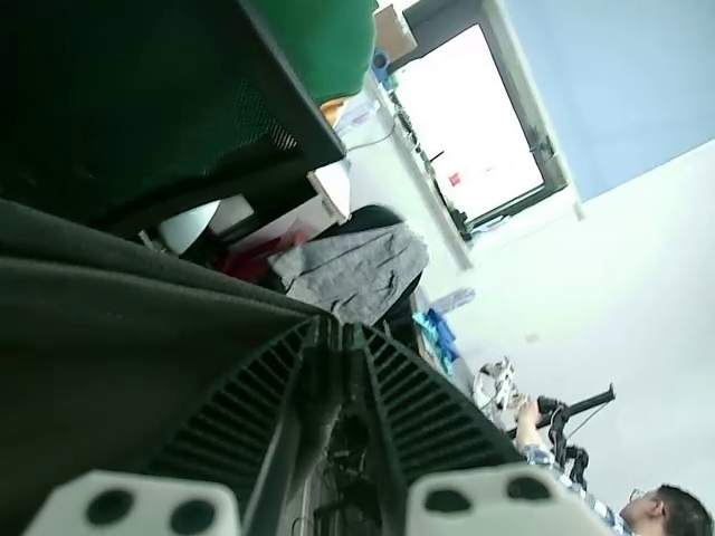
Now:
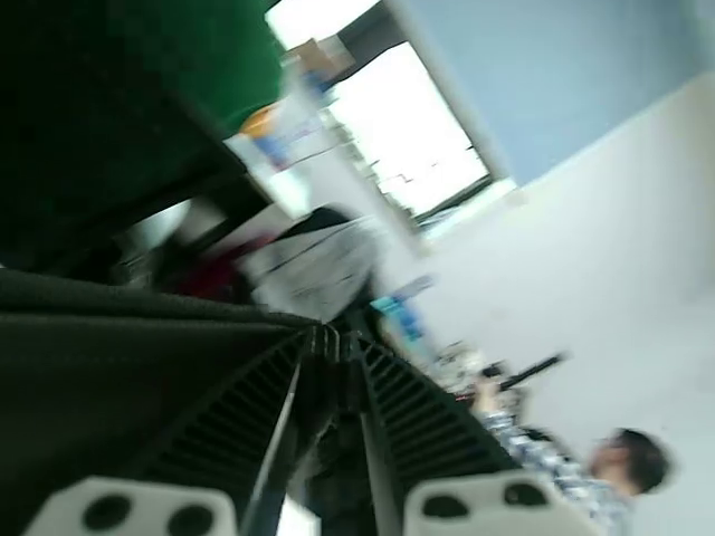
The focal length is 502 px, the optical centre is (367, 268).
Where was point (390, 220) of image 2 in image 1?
[438, 225]
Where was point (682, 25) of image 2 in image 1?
out of view
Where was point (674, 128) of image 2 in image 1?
out of view
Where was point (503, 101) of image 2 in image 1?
[575, 105]
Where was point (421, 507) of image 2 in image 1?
on the gripper
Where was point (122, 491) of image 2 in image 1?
on the gripper
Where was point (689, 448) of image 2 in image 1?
out of view
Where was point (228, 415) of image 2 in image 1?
on the gripper
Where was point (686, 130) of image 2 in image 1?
out of view
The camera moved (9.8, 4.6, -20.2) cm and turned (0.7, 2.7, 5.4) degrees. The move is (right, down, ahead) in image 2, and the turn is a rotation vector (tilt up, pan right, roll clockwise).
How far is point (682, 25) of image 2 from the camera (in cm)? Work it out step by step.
Same point in image 1: out of view, so can't triangulate
Depth ≈ 267.0 cm
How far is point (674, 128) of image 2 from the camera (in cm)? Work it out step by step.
Same point in image 1: out of view, so can't triangulate
Depth ≈ 292.5 cm
